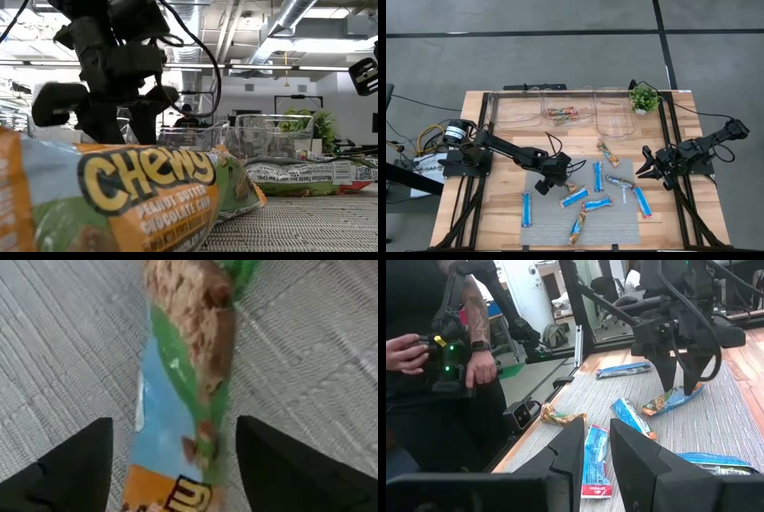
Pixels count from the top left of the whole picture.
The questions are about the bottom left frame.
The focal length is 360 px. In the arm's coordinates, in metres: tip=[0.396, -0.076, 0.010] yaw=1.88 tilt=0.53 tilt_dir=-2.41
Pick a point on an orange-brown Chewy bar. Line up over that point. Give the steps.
Orange-brown Chewy bar: pixel (185, 380)
Spot straight below the gripper: (177, 434)
Offset right in the image ≈ 0.003 m
Offset up in the image ≈ 0.016 m
Image right, in the arm's axes = (cos(yaw), sin(yaw)) = (cos(1.88), sin(1.88)) = (-0.304, 0.953)
Image up, in the arm's axes = (-sin(yaw), cos(yaw)) = (-0.953, -0.304)
Move = offset right · image right + offset up · image up = 0.003 · (-0.304, 0.953) + 0.016 · (-0.953, -0.304) = (-0.016, -0.002) m
Target = tip + move = (0.396, -0.076) + (-0.016, -0.002) = (0.380, -0.078) m
Distance to move = √((-0.016)² + (-0.002)²) = 0.016 m
Lined up already (within 0.02 m)? 0.016 < 0.02, so yes
